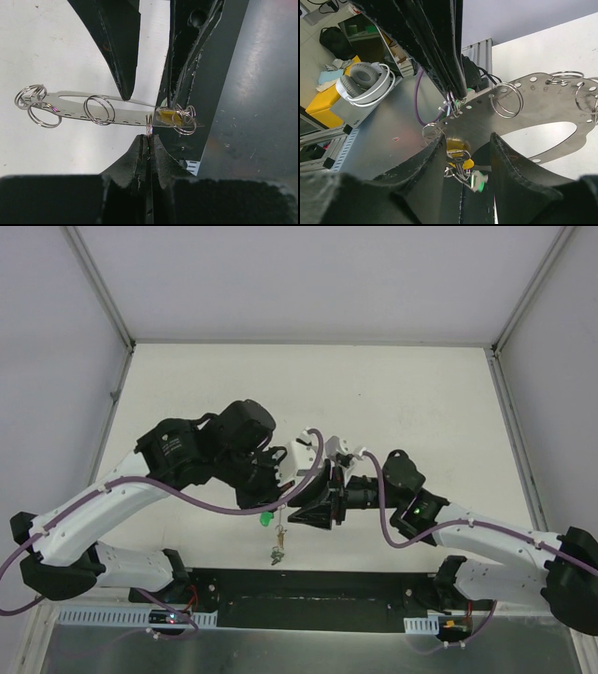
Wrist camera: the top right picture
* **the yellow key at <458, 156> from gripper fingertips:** 36 mm
